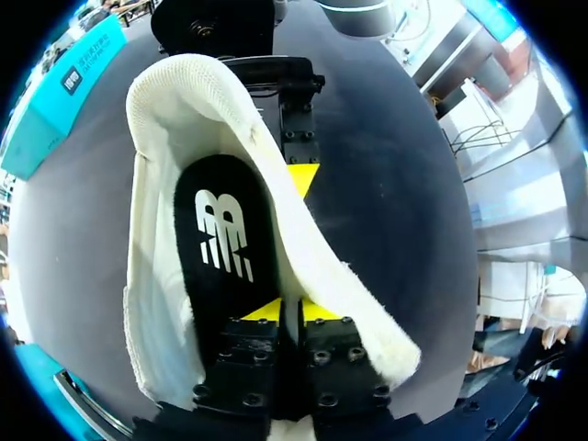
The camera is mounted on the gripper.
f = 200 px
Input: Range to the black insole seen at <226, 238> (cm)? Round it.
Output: I'd estimate 12cm.
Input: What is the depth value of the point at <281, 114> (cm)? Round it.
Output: Looks like 11cm.
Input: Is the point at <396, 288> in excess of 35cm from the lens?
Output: no
